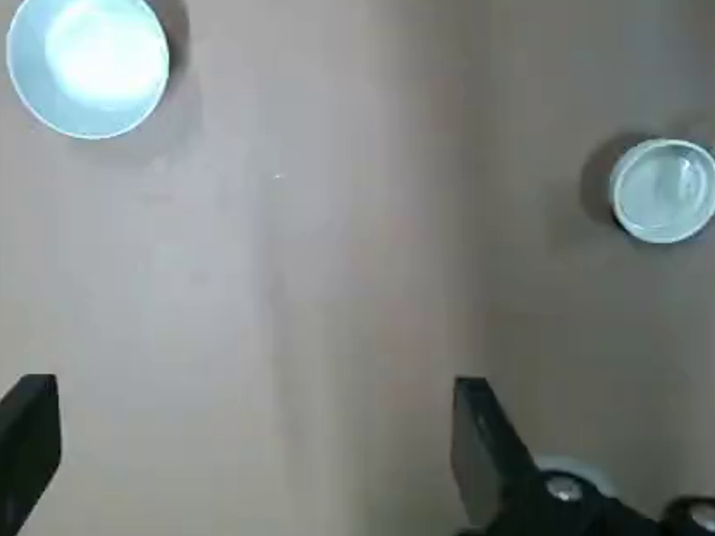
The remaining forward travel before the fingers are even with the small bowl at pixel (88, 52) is 15 in.
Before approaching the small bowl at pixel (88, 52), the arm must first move 6 in left and 4 in up.
